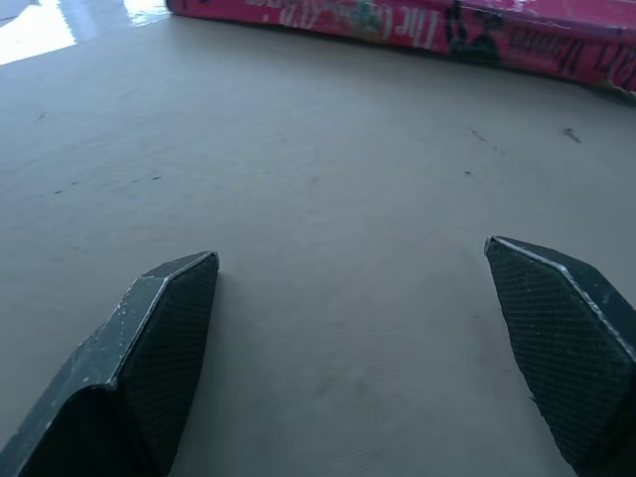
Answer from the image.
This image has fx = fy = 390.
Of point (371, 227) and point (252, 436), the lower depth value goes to point (252, 436).
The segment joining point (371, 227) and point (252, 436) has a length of 6.5cm.
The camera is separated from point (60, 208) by 11.4cm.
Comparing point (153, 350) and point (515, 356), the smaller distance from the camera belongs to point (153, 350).
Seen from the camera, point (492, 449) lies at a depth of 7.9cm.
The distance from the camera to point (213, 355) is 8.7cm.
